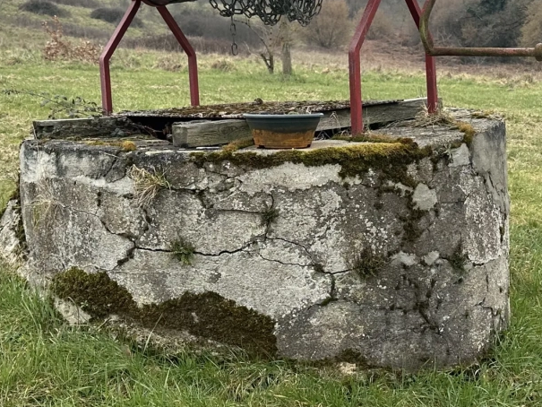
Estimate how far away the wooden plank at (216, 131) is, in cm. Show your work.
Edges: (171, 136), (251, 130)
Real size ~ 39.1 cm
Apparent size = sqrt((251 - 171)**2 + (136 - 130)**2) = 80 px
Focal length ~ 670 px
Distance from the camera = focal length * real size / apparent size = 670 * 39.1 / 80 = 327.5 cm
